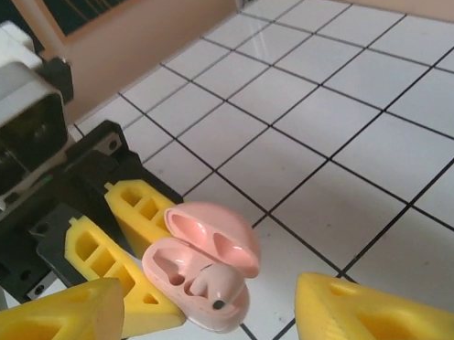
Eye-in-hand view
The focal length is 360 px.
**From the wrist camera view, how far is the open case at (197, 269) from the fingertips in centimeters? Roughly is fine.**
Approx. 6cm.

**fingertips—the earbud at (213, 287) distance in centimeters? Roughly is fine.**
Approx. 4cm.

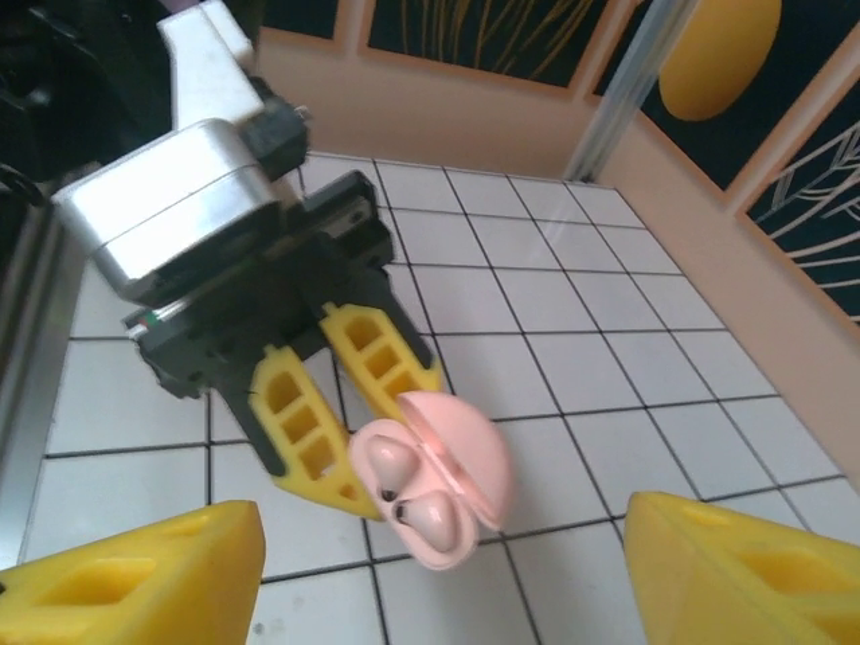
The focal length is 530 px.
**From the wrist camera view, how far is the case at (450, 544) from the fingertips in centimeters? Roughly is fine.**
Approx. 6cm.

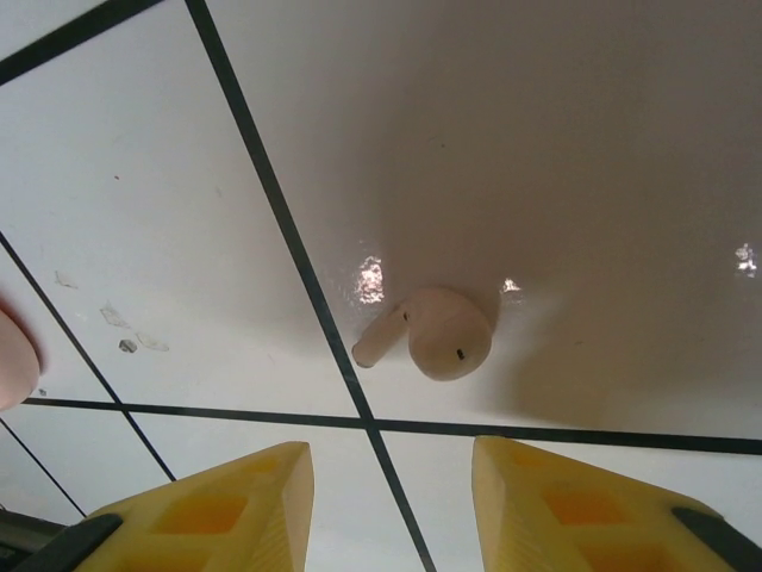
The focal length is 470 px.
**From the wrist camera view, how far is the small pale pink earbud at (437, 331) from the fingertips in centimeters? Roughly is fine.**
Approx. 3cm.

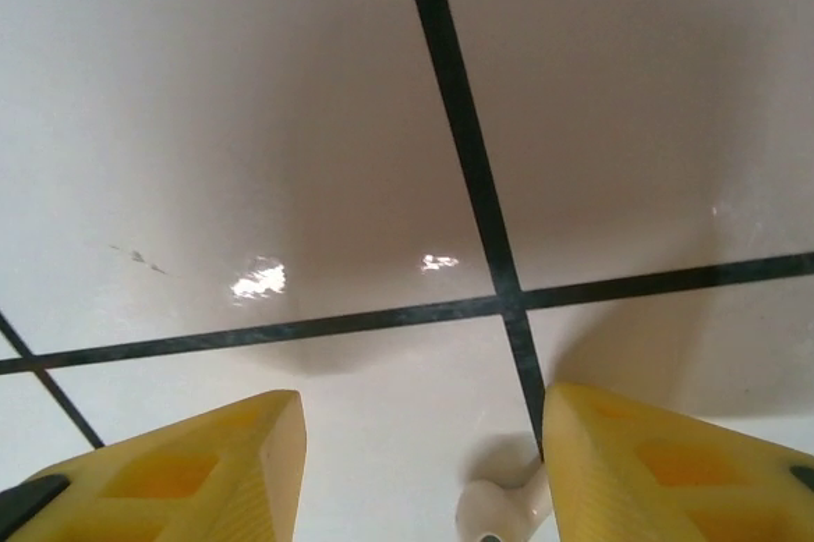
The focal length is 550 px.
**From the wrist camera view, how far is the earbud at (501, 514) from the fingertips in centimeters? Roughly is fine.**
Approx. 3cm.

